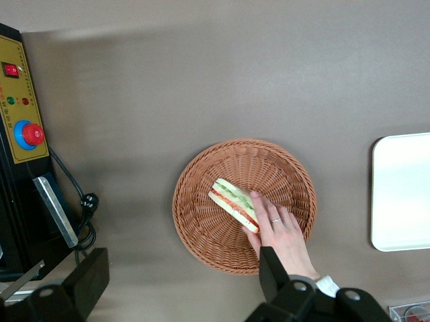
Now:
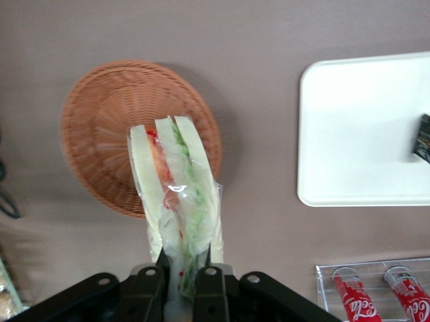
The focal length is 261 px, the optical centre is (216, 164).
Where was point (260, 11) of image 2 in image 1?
[340, 100]
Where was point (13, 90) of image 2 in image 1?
[121, 162]
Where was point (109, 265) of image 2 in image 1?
out of view
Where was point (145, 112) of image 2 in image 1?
[244, 178]
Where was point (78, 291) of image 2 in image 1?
on the gripper
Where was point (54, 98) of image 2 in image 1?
[159, 168]
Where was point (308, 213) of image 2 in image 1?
[380, 258]
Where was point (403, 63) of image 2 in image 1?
out of view
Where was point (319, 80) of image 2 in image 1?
[386, 149]
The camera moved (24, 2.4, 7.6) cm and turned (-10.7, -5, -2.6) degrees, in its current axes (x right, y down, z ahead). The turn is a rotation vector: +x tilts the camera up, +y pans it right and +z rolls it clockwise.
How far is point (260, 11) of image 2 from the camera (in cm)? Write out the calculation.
In image 1: (340, 100)
Lens distortion: small
Corrected for the turn = (340, 100) rotated by (10.7, 5, 2.6) degrees = (383, 48)
Disparity in x = 383 - 260 = 123 px
Pixels from centre = 383 - 216 = 167 px
Depth = (focal length * move right - pixels from centre * move ahead) / disparity = (261 * 24 - 167 * 7.6) / 123 = (6264 - 1269.2) / 123 = 4994.8 / 123 = 40.6 cm
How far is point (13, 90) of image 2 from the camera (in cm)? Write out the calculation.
In image 1: (121, 162)
Lens distortion: small
Corrected for the turn = (121, 162) rotated by (10.7, 5, 2.6) degrees = (146, 110)
Disparity in x = 146 - 13 = 133 px
Pixels from centre = 146 - 216 = -70 px
Depth = (focal length * move right - pixels from centre * move ahead) / disparity = (261 * 24 - (-70) * 7.6) / 133 = (6264 - (-532)) / 133 = 6796 / 133 = 51.1 cm
